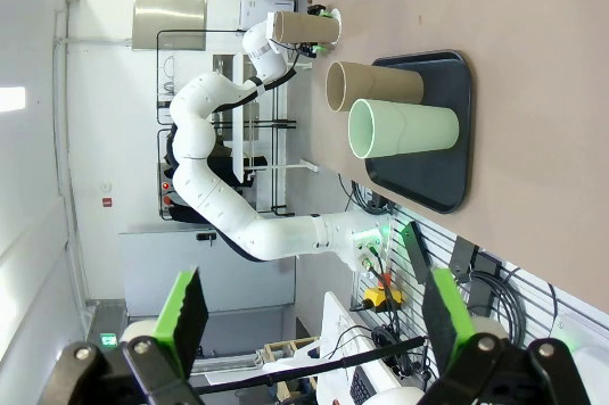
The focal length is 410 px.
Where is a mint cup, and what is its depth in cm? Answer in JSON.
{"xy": [384, 127], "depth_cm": 55.0}
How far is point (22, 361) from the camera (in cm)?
244.8
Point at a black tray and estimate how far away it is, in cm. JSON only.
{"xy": [427, 178], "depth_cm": 69.4}
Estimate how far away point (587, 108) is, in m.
0.368
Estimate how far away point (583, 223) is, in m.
0.378
